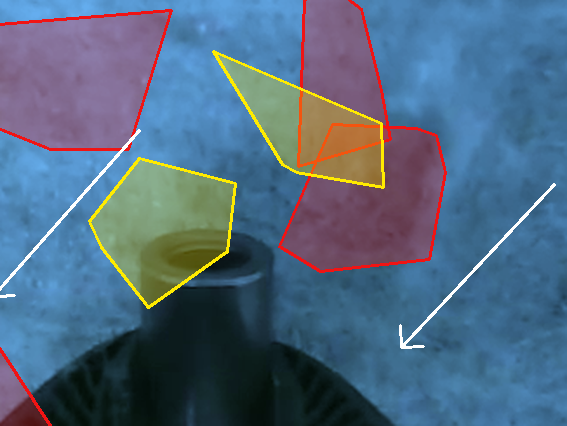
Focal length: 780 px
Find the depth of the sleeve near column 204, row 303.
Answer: 4.2 inches
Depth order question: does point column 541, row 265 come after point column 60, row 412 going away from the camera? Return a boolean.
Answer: true
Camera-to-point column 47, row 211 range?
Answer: 5.0 inches
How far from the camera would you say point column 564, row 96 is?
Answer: 5.1 inches
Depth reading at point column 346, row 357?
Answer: 5.3 inches
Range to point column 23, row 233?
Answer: 5.0 inches
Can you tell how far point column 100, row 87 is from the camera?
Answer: 4.9 inches
